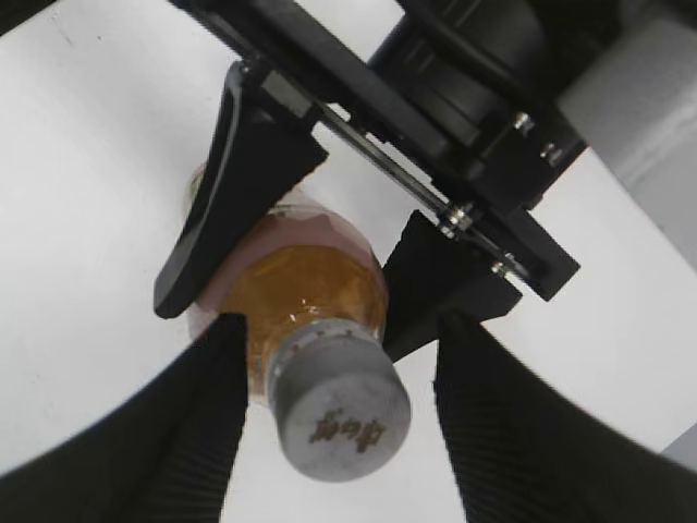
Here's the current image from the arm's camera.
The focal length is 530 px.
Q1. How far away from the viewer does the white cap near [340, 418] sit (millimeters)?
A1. 114mm.

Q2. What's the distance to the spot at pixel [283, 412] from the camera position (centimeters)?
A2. 11.3cm.

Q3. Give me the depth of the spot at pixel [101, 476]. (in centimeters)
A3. 6.4cm.

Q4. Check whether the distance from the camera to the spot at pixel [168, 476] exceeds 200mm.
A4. No.

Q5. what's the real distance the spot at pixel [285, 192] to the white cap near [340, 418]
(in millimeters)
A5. 58mm.

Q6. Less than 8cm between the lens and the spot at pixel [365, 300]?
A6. No.

